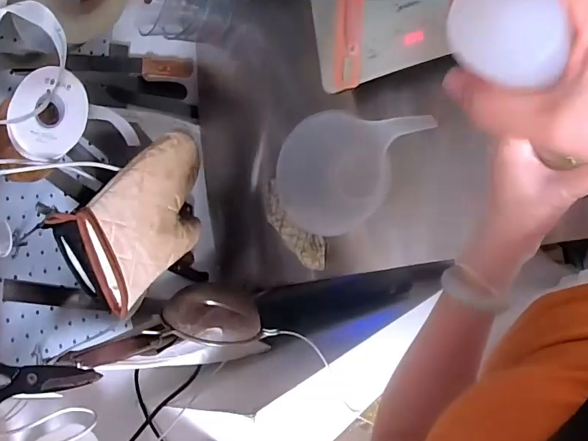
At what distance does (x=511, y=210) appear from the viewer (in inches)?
12.32

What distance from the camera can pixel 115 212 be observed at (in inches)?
19.60

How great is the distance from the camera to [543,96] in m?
0.135

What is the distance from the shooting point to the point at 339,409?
63.4 centimetres

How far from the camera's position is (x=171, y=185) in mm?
564

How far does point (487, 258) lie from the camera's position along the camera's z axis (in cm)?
33.0

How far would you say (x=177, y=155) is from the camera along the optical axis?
0.575m

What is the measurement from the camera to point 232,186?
0.878 meters
